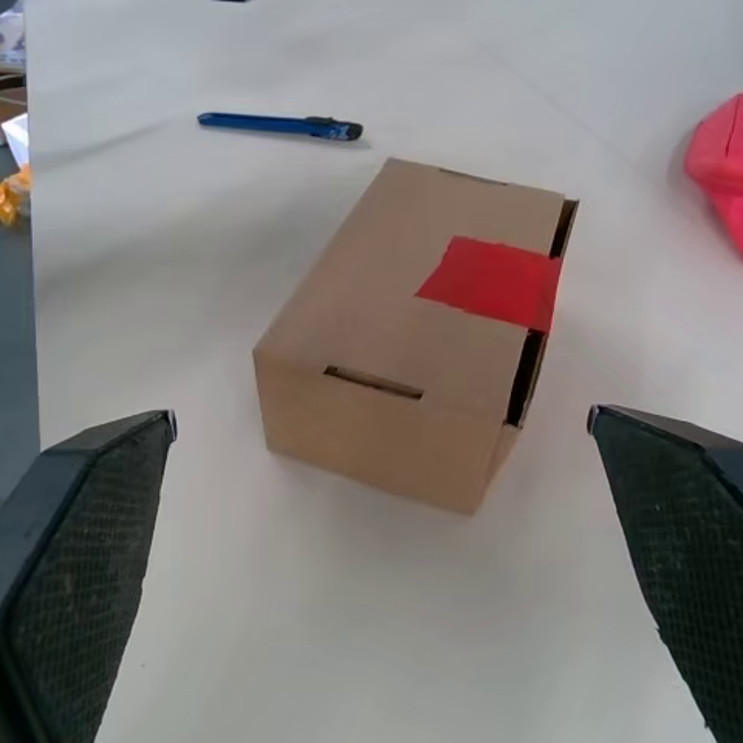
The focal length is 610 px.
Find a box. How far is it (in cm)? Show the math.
Location: (397, 364)
Opposite edges: (297, 291), (539, 362)
Size in pixels = sqrt((539 - 297)^2 + (362 - 291)^2) = 252 px
Actual size ≈ 9.4 cm
Depth = focal length * actual size / size in pixels = 610 * 9.4 / 252 = 22.8 cm
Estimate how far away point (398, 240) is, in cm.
26.6
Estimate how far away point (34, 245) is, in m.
0.35
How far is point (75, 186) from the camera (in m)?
0.39
